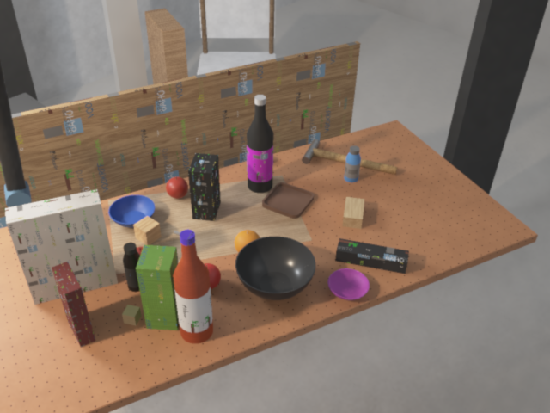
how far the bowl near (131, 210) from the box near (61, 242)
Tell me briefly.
0.37 metres or so.
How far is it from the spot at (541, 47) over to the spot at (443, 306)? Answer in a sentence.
The distance is about 2.69 metres.
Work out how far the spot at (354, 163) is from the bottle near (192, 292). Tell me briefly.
Roughly 0.74 metres.
